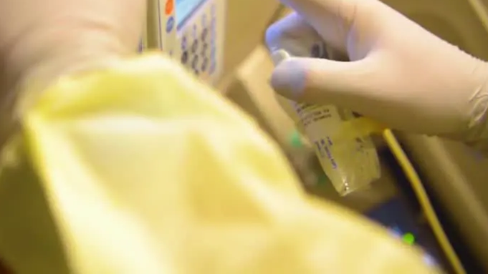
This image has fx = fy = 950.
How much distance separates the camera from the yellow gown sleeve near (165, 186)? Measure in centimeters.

42.4 centimeters

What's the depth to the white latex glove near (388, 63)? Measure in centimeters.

58.4 centimeters

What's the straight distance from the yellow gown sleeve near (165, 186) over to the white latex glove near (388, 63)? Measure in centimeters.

22.2 centimeters

